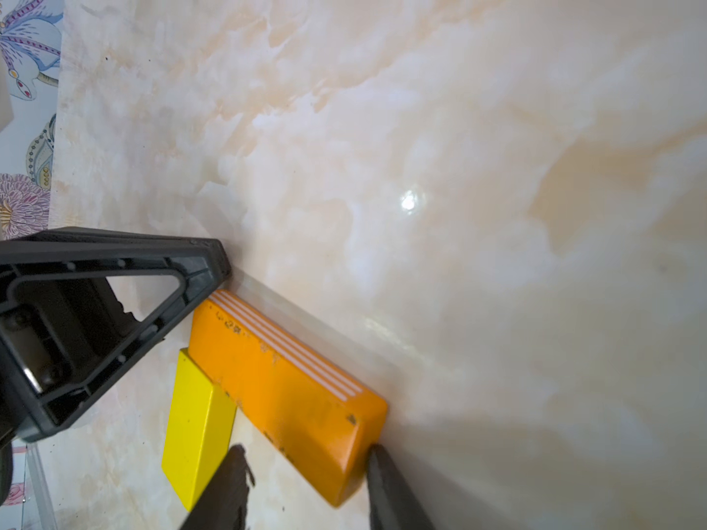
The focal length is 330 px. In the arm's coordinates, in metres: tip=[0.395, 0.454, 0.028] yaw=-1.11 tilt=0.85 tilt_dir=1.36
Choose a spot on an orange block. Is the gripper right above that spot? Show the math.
Orange block: at (308, 405)
Going straight down, the gripper lands at: (315, 472)
Offset right in the picture ≈ -0.001 m
Offset up in the picture ≈ 0.017 m
Picture right, in the arm's axes = (cos(yaw), sin(yaw)) = (cos(-1.11), sin(-1.11)) = (0.445, -0.896)
Picture up, in the arm's axes = (-sin(yaw), cos(yaw)) = (0.896, 0.445)
Move = offset right * picture right + offset up * picture up = -0.001 * (0.445, -0.896) + 0.017 * (0.896, 0.445) = (0.015, 0.008) m
Goal = tip + move = (0.395, 0.454) + (0.015, 0.008) = (0.410, 0.462) m
Length of the move = sqrt(0.015^2 + 0.008^2) = 0.017 m
Lined up (within 0.02 m)? 0.017 < 0.02, so yes
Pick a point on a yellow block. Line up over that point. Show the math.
Yellow block: at (203, 407)
Going straight down, the gripper lands at: (315, 472)
Offset right in the picture ≈ -0.059 m
Offset up in the picture ≈ 0.005 m
Picture right, in the arm's axes = (cos(yaw), sin(yaw)) = (cos(-1.11), sin(-1.11)) = (0.445, -0.896)
Picture up, in the arm's axes = (-sin(yaw), cos(yaw)) = (0.896, 0.445)
Move = offset right * picture right + offset up * picture up = -0.059 * (0.445, -0.896) + 0.005 * (0.896, 0.445) = (-0.022, 0.055) m
Goal = tip + move = (0.395, 0.454) + (-0.022, 0.055) = (0.373, 0.509) m
Length of the move = sqrt((-0.022)^2 + 0.055^2) = 0.059 m
Already lined up (within 0.02 m)? 0.059 >= 0.02, so no
